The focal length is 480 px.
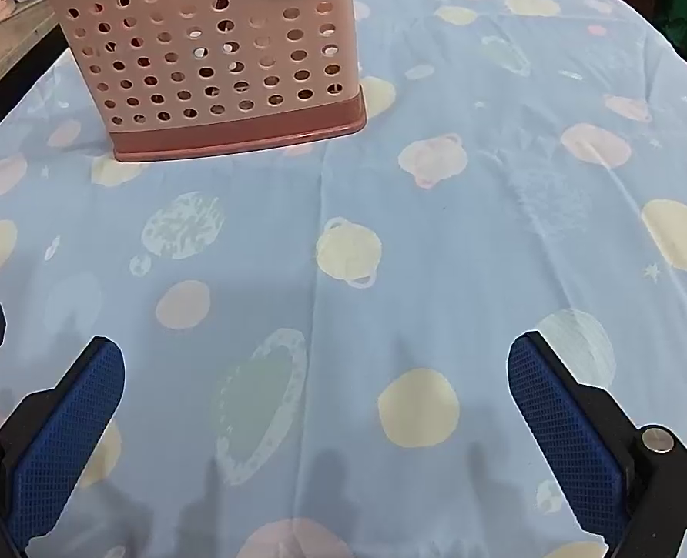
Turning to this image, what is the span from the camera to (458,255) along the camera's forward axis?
23.3cm

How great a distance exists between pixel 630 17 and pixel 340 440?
0.50m

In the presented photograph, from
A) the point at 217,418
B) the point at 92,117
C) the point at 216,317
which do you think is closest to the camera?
the point at 217,418

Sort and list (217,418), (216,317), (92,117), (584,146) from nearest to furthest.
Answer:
(217,418)
(216,317)
(584,146)
(92,117)

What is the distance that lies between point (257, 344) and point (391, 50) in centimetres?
27.1

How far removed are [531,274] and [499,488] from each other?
0.10 m

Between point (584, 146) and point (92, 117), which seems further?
point (92, 117)

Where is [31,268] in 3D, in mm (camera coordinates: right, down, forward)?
(-197, 0, 258)

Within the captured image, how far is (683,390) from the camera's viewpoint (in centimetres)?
17.4

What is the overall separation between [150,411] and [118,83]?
0.662 ft

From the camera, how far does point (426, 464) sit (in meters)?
0.18

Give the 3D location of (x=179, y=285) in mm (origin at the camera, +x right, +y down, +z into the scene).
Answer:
(-86, 5, 241)

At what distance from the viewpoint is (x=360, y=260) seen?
23.9cm

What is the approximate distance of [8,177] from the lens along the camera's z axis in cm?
31.6

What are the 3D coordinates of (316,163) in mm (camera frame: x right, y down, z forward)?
(-16, -70, 283)

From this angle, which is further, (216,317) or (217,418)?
(216,317)

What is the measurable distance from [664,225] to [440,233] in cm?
13.3

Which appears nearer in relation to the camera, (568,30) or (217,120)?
(217,120)

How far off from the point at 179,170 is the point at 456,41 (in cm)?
25.3

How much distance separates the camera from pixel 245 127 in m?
0.29

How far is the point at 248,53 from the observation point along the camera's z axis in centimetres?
25.0

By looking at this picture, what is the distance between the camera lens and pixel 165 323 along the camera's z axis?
229 mm

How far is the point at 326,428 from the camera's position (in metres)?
0.19
